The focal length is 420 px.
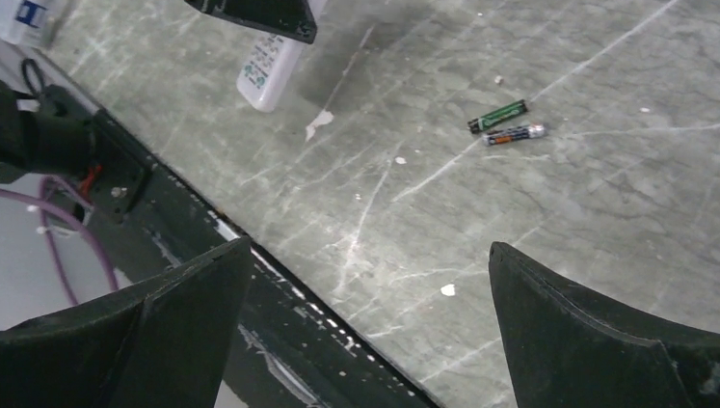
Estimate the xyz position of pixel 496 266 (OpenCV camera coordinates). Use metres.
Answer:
(0.045, 0.021, 0.136)

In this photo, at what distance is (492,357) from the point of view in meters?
0.298

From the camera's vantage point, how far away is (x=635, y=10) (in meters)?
0.264

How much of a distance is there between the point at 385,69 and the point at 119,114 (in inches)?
12.45

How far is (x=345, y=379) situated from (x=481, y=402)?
0.360ft

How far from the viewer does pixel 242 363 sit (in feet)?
1.261

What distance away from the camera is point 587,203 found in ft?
0.900

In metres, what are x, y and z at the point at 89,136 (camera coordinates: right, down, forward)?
(-0.291, -0.073, 0.462)

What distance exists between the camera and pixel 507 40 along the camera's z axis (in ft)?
0.982

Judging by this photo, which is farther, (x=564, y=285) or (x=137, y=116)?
(x=137, y=116)

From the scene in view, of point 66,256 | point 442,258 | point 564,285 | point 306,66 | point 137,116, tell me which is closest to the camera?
point 564,285

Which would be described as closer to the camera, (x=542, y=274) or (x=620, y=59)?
(x=542, y=274)

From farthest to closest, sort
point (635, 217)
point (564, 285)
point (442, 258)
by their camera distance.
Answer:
point (442, 258) → point (635, 217) → point (564, 285)

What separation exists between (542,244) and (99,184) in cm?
45.0

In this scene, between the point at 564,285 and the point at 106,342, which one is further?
the point at 564,285

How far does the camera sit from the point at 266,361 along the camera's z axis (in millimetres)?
372

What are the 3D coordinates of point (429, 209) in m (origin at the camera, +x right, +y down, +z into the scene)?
(0.054, 0.004, 0.321)

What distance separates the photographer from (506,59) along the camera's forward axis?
0.299m

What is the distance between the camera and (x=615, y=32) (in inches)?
10.60

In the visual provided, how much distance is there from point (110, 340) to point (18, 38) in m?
0.599

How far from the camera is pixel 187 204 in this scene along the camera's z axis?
42.3 centimetres

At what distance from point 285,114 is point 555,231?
246 millimetres
